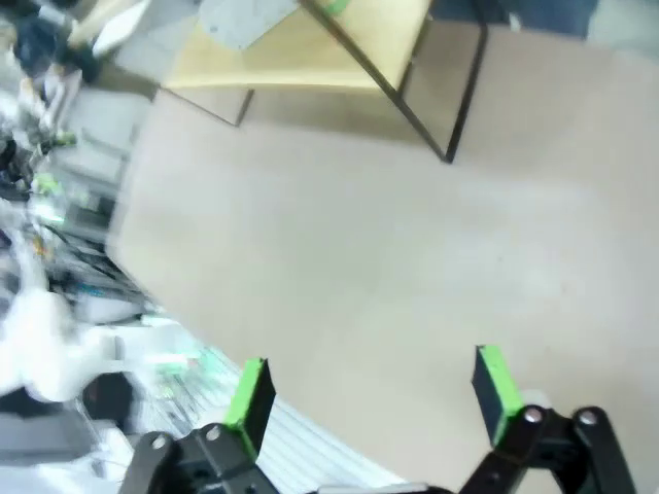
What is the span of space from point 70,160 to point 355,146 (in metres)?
2.952

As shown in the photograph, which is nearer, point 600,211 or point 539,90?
point 600,211

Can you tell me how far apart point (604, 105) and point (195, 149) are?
69.4 cm

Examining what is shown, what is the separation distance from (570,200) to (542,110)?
4.26 inches

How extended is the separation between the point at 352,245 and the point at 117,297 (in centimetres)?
202.6

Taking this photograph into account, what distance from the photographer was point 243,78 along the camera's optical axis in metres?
0.386

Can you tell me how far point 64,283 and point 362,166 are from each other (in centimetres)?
207.8

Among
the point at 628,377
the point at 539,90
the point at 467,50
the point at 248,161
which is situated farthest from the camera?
the point at 248,161

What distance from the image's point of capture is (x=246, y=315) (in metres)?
0.561

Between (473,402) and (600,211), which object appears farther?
(473,402)

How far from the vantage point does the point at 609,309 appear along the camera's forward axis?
288mm

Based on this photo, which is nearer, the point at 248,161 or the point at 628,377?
the point at 628,377

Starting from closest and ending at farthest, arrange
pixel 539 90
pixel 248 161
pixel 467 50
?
pixel 539 90, pixel 467 50, pixel 248 161

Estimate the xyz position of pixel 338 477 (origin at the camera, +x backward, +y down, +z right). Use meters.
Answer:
(-0.579, 0.384, 0.028)

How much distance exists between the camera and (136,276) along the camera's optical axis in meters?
0.778

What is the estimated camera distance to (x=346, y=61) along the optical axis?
0.304 metres

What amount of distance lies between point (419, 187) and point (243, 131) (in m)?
0.349

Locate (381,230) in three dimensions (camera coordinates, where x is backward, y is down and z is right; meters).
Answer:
(-0.447, -0.033, 0.071)

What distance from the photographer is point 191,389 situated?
0.836m

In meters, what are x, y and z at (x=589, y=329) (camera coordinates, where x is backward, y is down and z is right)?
(-0.298, 0.071, 0.262)

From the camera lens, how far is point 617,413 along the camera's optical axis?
0.263 metres

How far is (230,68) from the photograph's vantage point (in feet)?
1.329

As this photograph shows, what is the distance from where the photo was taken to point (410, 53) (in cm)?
27.1
